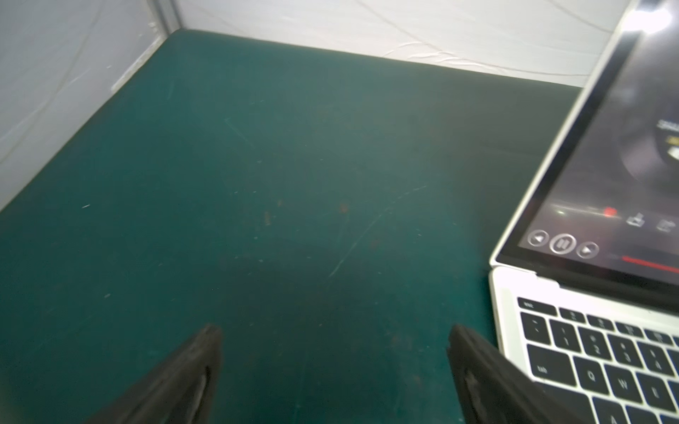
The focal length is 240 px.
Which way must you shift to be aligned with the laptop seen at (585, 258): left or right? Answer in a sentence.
The laptop seen at (585, 258) is positioned to the gripper's right.
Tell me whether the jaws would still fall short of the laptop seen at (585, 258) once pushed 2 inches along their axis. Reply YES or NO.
YES
